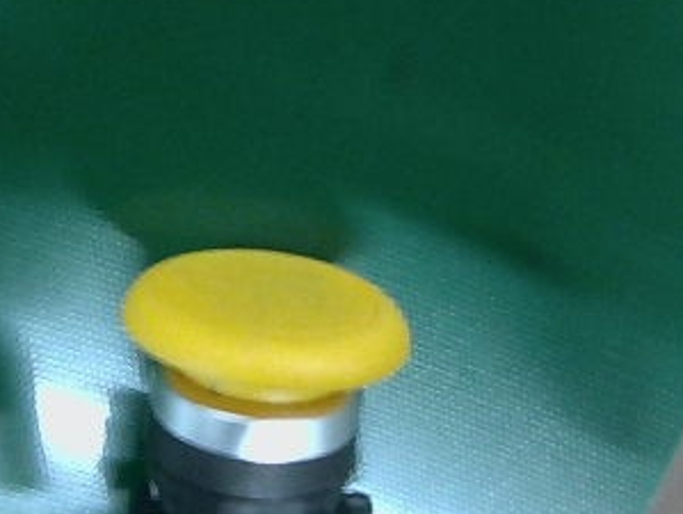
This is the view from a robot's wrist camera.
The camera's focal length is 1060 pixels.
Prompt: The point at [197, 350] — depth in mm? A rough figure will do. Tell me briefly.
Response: Seen from the camera, the point at [197, 350] lies at a depth of 132 mm.

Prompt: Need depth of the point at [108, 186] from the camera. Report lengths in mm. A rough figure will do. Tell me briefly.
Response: Along the camera's viewing axis, the point at [108, 186] is 148 mm out.

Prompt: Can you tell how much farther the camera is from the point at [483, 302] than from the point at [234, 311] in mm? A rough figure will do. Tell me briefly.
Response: In this image, the point at [483, 302] is behind the point at [234, 311] by roughly 27 mm.

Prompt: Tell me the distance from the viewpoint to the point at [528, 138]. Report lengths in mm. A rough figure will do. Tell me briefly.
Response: From where the picture was taken, the point at [528, 138] is about 158 mm away.

